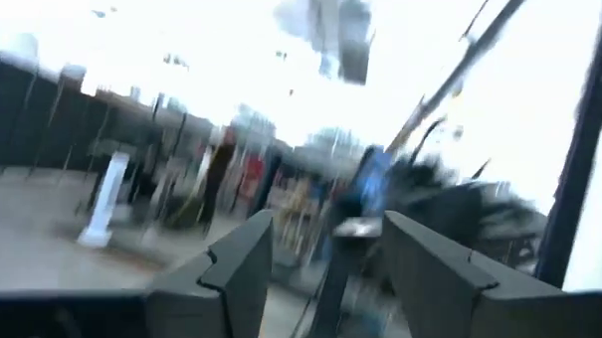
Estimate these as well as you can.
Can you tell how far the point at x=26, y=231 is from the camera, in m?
3.03
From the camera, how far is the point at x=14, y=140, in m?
3.91
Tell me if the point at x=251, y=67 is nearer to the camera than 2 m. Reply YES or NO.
NO
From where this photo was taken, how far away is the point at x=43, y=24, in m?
3.78
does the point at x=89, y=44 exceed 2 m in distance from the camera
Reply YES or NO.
YES
